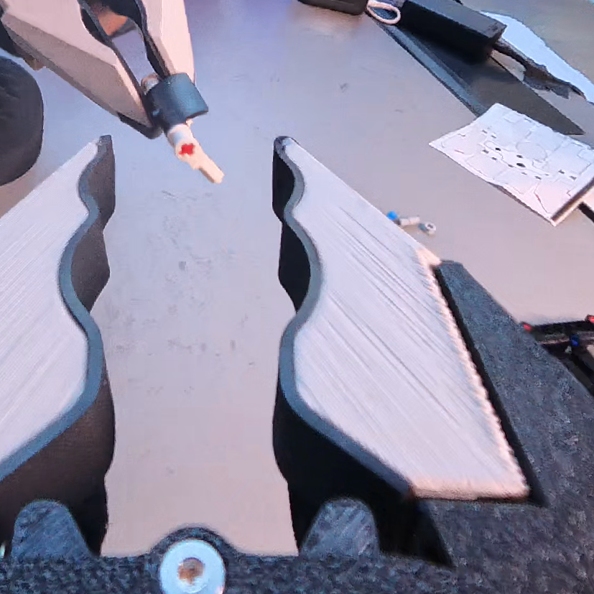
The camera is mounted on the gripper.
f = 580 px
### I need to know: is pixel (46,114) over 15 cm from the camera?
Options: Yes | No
Yes

